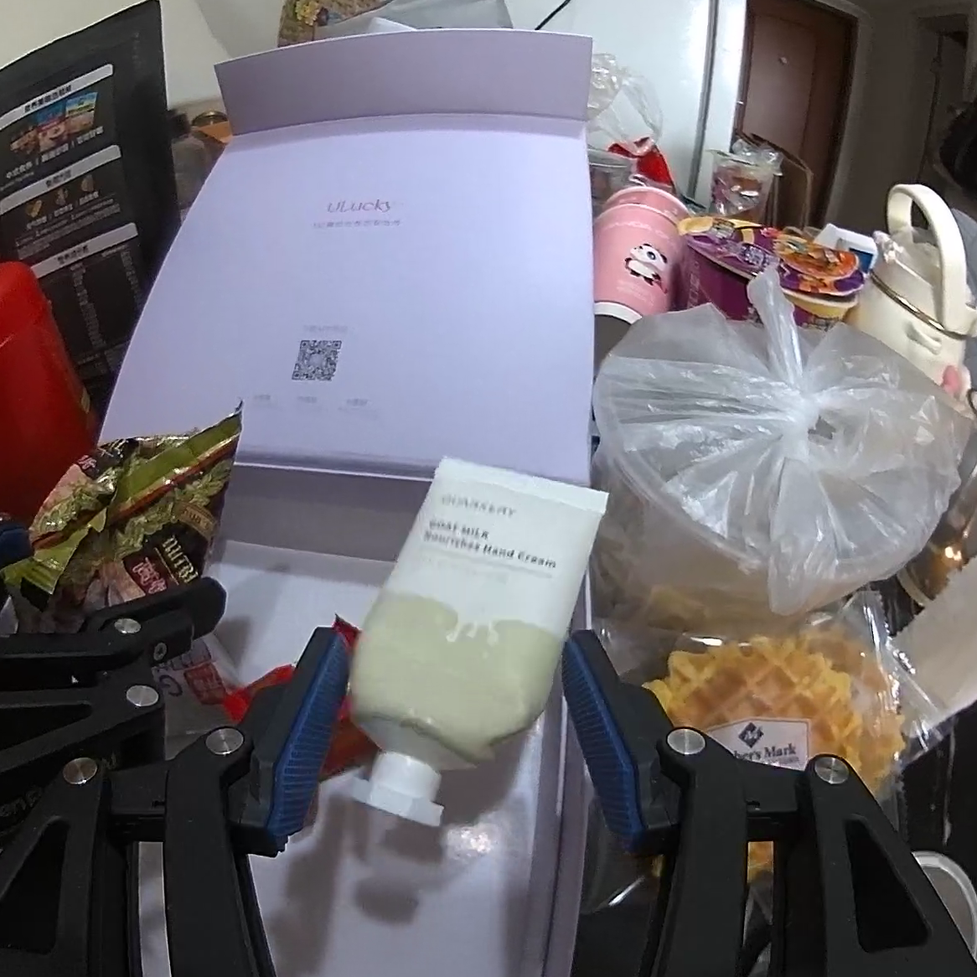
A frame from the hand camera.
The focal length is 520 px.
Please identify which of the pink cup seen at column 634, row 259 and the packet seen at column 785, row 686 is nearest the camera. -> the packet
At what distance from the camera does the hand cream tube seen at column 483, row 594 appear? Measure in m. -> roughly 0.119 meters
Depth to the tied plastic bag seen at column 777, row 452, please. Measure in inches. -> roughly 5.6 inches
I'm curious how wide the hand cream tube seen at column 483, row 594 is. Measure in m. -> roughly 0.044 meters
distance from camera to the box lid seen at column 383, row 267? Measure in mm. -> roughly 208 millimeters
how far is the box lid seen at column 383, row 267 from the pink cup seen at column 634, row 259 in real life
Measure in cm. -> roughly 18.6 centimeters
